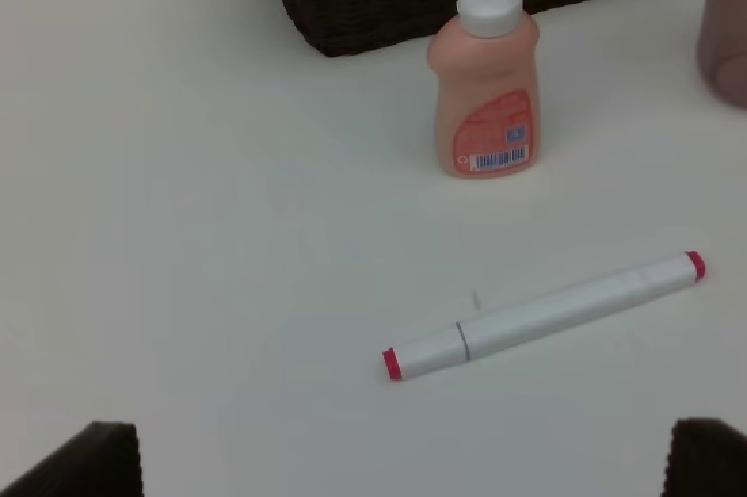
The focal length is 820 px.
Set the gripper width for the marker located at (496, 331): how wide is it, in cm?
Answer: 1.7 cm
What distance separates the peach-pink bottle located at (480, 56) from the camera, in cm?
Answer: 37.7 cm
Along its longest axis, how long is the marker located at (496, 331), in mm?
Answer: 156 mm
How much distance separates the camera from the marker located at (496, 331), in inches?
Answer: 15.0 in
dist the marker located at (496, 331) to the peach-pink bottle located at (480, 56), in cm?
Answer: 12.6 cm
